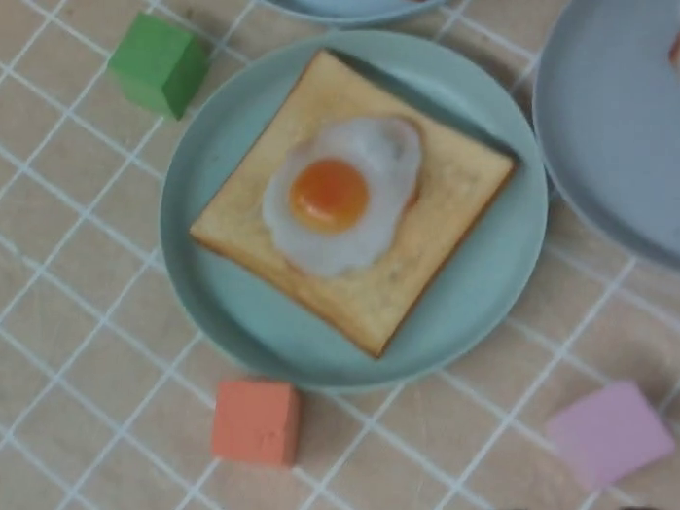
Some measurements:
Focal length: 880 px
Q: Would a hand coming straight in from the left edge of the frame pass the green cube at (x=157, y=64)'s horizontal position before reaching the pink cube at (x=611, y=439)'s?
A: yes
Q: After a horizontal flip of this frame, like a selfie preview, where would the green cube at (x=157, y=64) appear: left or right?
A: right
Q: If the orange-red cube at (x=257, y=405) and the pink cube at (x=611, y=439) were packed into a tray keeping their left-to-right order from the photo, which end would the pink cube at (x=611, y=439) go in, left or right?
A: right
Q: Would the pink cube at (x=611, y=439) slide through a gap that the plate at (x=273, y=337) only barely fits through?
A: yes
